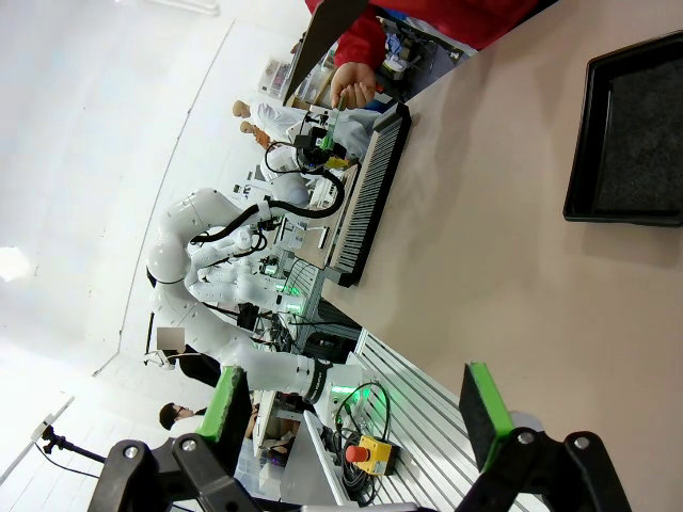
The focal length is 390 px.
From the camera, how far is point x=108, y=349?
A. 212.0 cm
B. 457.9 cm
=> B. 457.9 cm
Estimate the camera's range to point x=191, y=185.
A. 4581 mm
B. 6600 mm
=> A. 4581 mm
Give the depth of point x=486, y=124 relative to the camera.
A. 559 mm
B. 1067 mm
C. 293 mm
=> A. 559 mm
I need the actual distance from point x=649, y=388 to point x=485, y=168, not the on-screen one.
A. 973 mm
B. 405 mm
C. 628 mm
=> B. 405 mm
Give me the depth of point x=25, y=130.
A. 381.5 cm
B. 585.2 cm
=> A. 381.5 cm
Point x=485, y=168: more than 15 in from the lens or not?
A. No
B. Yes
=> B. Yes
